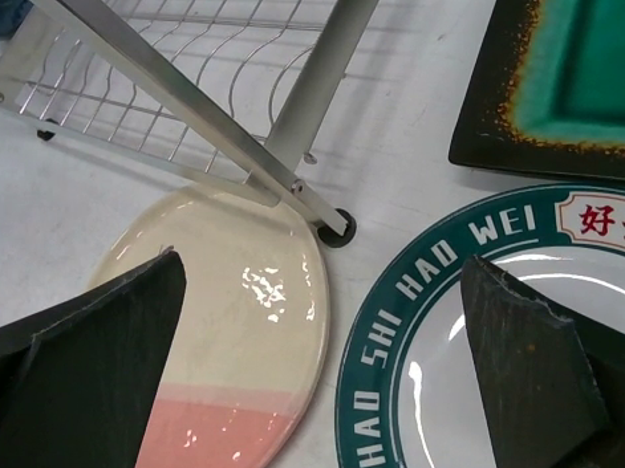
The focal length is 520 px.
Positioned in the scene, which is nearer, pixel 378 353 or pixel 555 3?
pixel 378 353

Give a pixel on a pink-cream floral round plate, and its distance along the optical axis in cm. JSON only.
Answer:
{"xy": [231, 374], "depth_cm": 31.7}

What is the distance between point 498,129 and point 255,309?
0.177m

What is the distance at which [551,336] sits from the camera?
0.285ft

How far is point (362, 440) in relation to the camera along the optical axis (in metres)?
0.250

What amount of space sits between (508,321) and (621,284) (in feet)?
0.497

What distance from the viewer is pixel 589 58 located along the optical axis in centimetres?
26.5

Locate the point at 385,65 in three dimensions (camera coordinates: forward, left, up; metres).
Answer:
(0.352, -0.051, 0.116)

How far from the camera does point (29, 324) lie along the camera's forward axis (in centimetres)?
9.7

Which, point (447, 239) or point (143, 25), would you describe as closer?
point (447, 239)

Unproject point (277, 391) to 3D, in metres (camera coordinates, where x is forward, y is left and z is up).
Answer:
(0.296, 0.019, -0.088)

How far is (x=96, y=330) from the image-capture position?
0.332 feet

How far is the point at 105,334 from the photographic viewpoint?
10.5 cm

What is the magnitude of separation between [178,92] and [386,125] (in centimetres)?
16.6

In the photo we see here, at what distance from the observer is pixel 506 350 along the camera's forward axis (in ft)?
0.362

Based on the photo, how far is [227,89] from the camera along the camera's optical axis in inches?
16.76

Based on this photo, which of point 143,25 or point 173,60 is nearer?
point 173,60

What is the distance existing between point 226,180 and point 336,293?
0.299 feet
